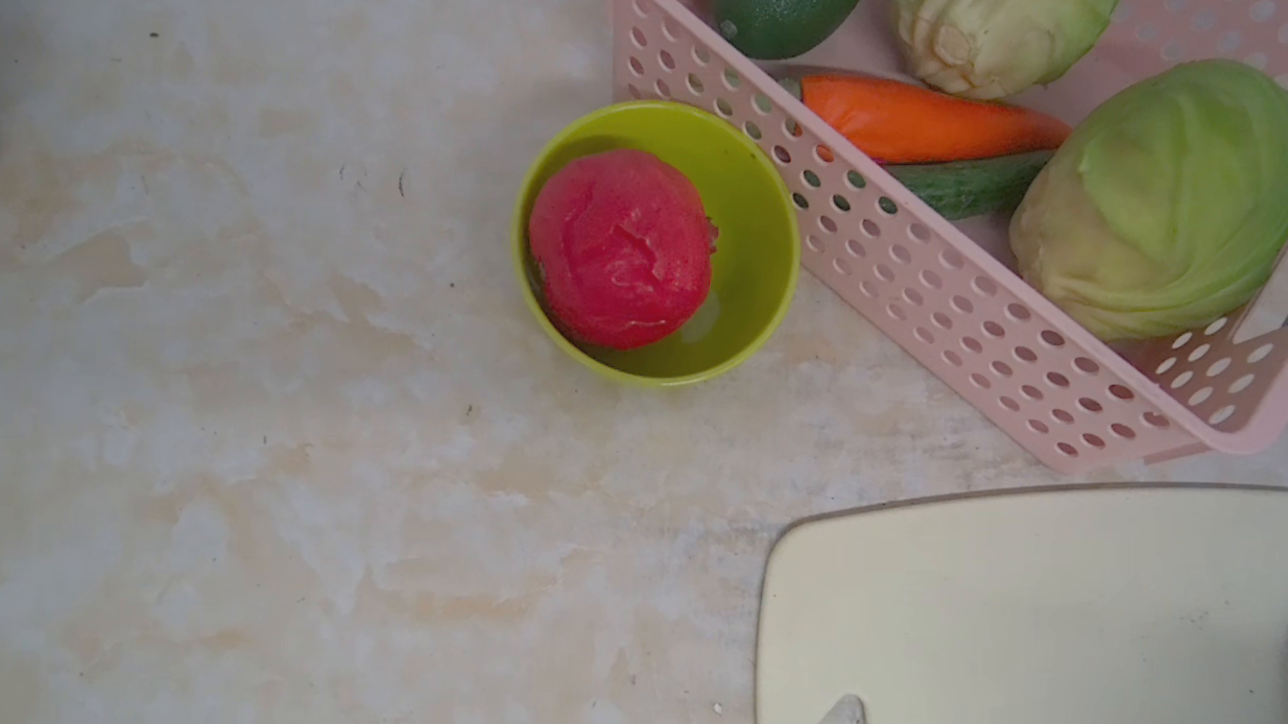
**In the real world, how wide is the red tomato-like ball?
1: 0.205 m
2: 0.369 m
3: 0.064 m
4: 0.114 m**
3

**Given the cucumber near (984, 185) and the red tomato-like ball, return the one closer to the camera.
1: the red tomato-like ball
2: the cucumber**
1

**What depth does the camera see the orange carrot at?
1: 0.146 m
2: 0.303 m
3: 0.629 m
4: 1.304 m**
2

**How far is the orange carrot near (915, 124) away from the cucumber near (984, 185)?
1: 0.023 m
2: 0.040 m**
2

